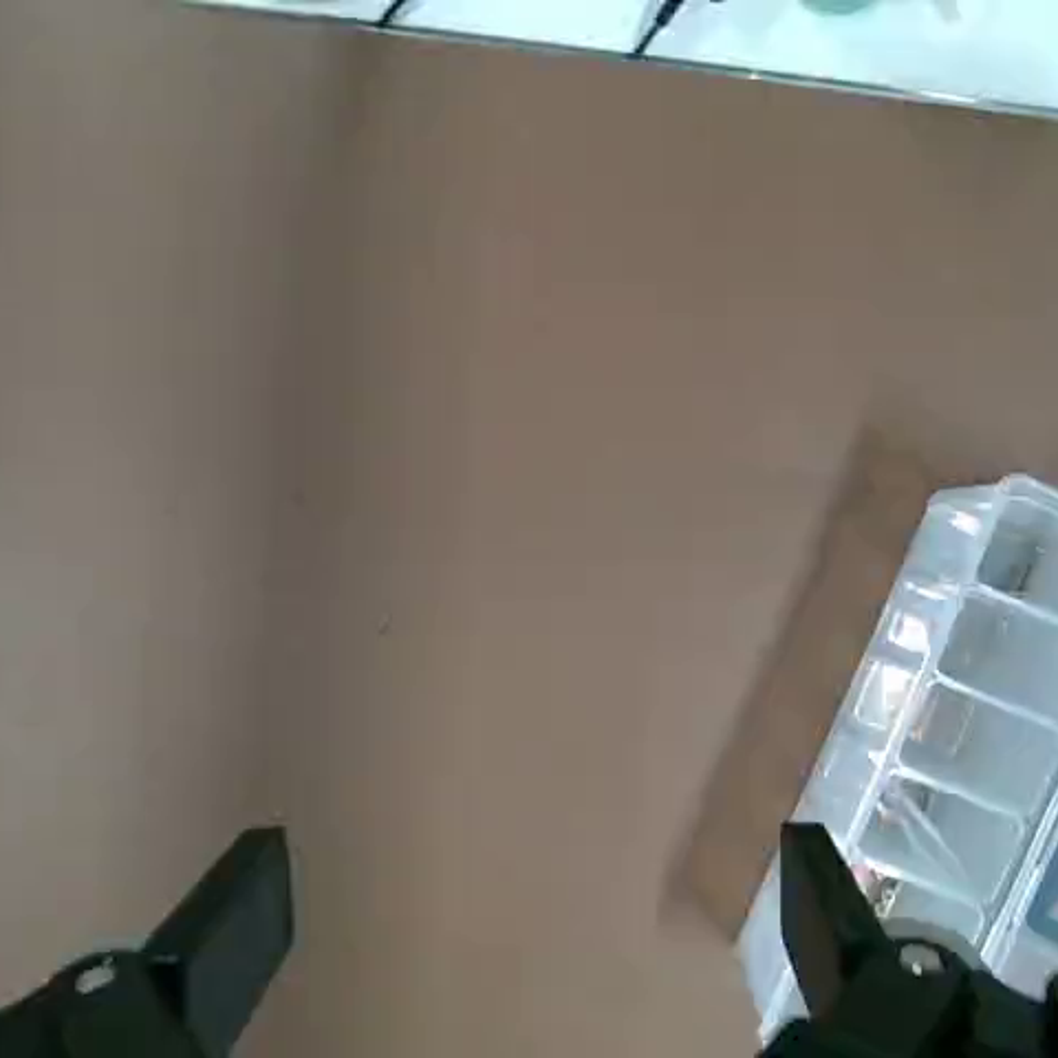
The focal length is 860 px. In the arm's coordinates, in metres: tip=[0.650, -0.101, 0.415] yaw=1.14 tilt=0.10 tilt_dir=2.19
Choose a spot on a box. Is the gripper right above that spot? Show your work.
Box: at (1017, 706)
Going straight down, the gripper lands at: (548, 598)
Gap right in the picture ≈ 0.279 m
Gap up in the picture ≈ -0.060 m
Picture right, in the arm's axes = (cos(yaw), sin(yaw)) = (cos(1.14), sin(1.14)) = (0.418, 0.909)
Picture up, in the arm's axes = (-sin(yaw), cos(yaw)) = (-0.909, 0.418)
Move = gap right × picture right + gap up × picture up = 0.279 × (0.418, 0.909) + (-0.060) × (-0.909, 0.418) = (0.171, 0.229) m
Goal = tip + move = (0.650, -0.101) + (0.171, 0.229) = (0.821, 0.128) m
Distance to move = √(0.171² + 0.229²) = 0.286 m
Lined up (within 0.02 m)? 0.286 ≥ 0.02, so no
